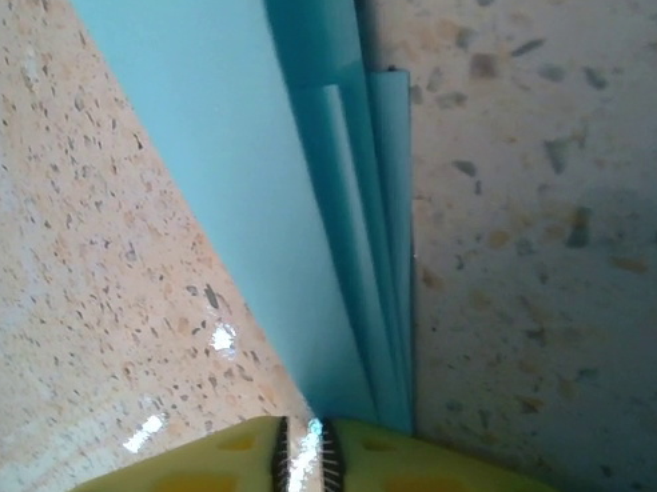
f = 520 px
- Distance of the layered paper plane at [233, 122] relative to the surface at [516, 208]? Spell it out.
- thirty-nine millimetres
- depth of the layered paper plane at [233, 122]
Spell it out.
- seventy-two millimetres
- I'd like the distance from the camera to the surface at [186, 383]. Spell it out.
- one hundred twenty-one millimetres
